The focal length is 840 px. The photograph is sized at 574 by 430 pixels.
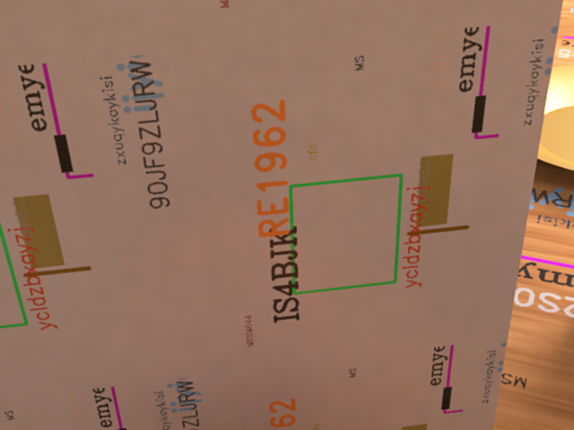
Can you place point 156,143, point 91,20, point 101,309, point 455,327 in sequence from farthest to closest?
point 455,327 > point 101,309 > point 156,143 > point 91,20

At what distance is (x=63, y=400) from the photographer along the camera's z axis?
0.970ft

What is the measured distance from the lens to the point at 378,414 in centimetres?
32.3

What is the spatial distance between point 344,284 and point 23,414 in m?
0.12

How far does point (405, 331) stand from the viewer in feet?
0.98

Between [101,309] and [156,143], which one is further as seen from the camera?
[101,309]

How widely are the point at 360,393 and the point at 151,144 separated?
0.13 meters

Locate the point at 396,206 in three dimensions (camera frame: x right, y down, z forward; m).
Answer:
(0.035, -0.003, 0.268)

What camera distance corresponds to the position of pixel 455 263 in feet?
0.94

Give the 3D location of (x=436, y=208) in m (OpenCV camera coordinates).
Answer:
(0.048, -0.002, 0.271)

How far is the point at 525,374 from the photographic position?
1.280 feet

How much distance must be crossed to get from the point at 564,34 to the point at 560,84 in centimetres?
12.6

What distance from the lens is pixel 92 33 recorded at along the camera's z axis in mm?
222

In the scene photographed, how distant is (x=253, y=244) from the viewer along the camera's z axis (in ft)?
0.88

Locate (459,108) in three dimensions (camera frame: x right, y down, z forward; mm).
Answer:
(52, -32, 251)

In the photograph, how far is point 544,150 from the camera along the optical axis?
544 millimetres

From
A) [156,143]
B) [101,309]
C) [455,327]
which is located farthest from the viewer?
[455,327]

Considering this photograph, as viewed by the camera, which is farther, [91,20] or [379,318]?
[379,318]

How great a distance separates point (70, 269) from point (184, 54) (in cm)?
8.1

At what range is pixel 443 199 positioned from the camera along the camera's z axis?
269 millimetres

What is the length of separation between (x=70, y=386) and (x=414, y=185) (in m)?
0.14

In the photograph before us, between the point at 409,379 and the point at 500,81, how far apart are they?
12.3 cm
